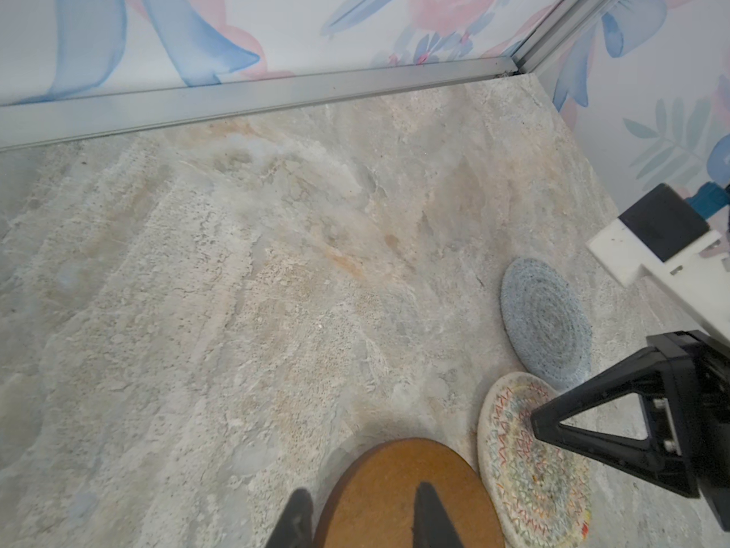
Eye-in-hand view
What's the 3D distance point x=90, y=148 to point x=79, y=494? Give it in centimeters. 14 cm
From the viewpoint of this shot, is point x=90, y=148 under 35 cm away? yes
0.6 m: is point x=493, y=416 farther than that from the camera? no
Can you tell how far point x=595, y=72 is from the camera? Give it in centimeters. 50 cm
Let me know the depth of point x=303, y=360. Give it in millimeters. 192 mm
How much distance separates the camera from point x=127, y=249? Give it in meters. 0.17 m
